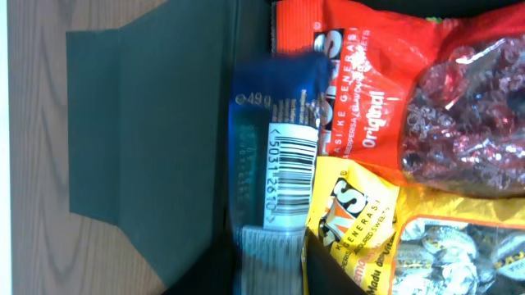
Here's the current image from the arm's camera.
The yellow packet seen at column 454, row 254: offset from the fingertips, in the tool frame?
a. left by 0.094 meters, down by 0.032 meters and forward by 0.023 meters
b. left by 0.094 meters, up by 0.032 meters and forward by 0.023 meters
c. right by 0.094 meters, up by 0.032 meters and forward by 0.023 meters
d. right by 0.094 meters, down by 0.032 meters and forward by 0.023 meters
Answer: d
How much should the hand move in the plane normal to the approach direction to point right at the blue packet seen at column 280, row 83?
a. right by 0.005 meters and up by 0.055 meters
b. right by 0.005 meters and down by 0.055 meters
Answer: a
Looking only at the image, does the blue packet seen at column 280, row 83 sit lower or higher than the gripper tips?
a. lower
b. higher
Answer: b
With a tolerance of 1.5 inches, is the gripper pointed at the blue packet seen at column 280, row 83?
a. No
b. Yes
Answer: a
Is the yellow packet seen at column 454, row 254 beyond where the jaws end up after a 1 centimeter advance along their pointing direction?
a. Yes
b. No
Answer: a
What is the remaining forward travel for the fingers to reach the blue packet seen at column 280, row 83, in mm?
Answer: 9 millimeters
